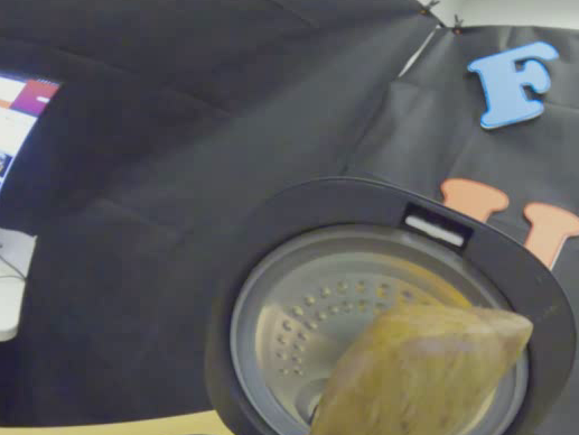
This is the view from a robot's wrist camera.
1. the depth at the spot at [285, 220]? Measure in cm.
23.8 centimetres
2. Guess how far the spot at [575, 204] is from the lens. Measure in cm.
62.7 centimetres
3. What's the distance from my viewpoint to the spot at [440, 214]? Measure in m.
0.190 metres
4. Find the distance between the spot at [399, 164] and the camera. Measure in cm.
99.6 centimetres
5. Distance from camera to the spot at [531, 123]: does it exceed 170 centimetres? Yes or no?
No
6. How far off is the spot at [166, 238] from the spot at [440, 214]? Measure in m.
0.861 metres
